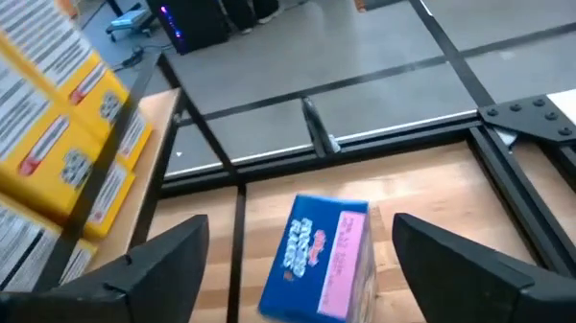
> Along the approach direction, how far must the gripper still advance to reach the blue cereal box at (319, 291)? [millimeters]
Approximately 23 mm
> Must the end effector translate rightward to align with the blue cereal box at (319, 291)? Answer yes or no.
Yes
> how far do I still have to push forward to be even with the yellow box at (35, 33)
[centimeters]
Approximately 6.1 cm
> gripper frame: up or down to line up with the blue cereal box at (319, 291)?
Down
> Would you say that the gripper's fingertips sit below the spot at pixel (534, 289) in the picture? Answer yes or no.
No
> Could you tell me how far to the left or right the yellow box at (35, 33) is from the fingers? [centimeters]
Left 12.3 cm
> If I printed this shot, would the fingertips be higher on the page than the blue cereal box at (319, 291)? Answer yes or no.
Yes
